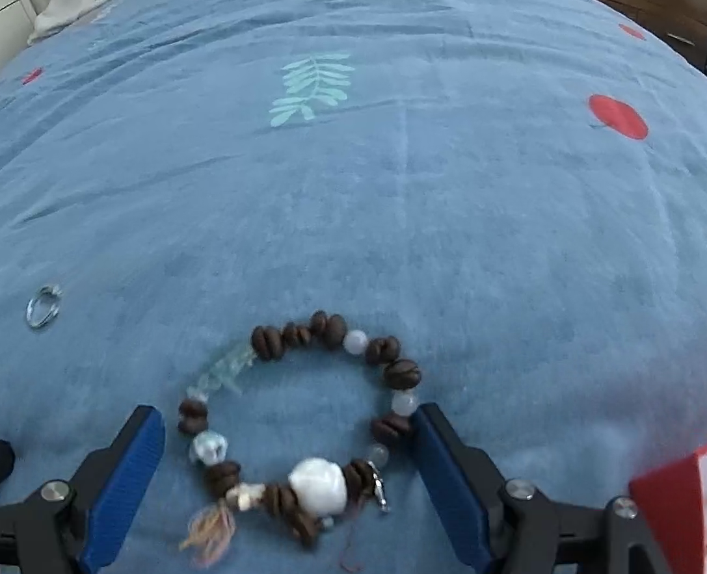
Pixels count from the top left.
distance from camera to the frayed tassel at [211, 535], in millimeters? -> Depth: 91 mm.
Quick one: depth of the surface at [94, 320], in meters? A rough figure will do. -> About 0.14 m.
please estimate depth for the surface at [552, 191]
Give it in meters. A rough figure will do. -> It's about 0.16 m away.
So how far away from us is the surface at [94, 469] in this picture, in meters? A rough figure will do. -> It's about 0.07 m away.
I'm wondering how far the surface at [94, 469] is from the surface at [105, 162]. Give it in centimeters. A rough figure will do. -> Roughly 20 cm in a straight line.
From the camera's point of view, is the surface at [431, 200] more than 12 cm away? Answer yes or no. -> Yes
